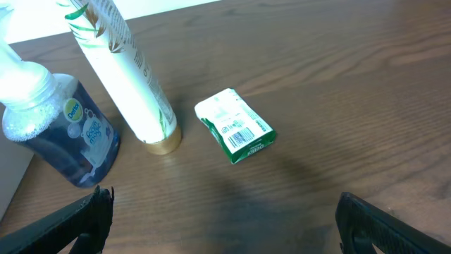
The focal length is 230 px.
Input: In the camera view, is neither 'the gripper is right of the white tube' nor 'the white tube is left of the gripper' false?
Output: Yes
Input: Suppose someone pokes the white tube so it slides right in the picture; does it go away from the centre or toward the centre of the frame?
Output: Toward the centre
